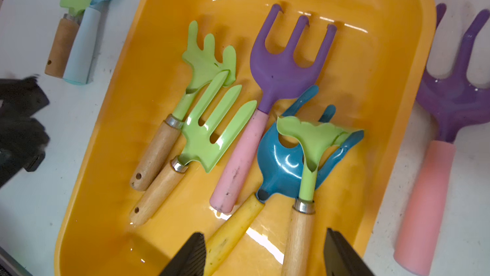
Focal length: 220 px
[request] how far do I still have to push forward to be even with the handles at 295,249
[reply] Around 0.071 meters to go.
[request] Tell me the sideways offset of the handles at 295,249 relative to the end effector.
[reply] I'd say 0.023 meters to the right.
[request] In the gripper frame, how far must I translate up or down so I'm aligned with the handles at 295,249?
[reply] Jog 0.107 meters down.
